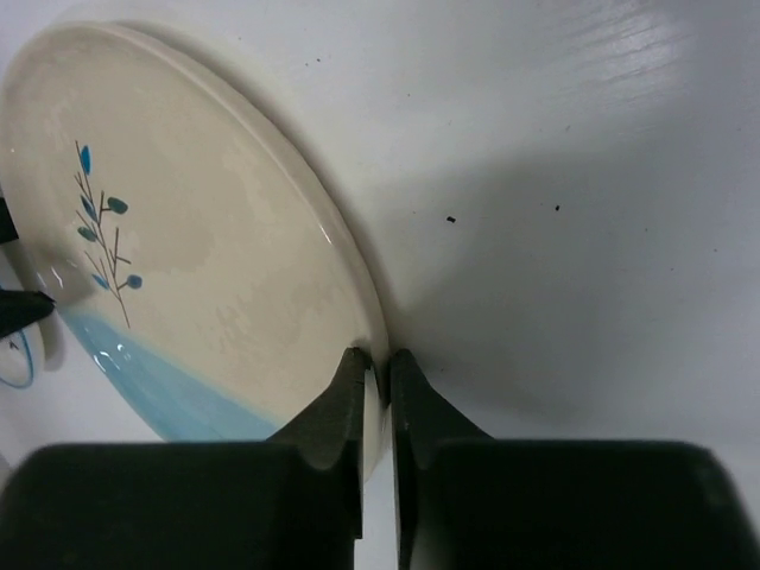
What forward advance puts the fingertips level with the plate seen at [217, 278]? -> around 30 mm
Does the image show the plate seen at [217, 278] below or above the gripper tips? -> above
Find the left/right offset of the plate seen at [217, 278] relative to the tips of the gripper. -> left by 57 mm
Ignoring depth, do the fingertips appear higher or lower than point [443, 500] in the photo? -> higher
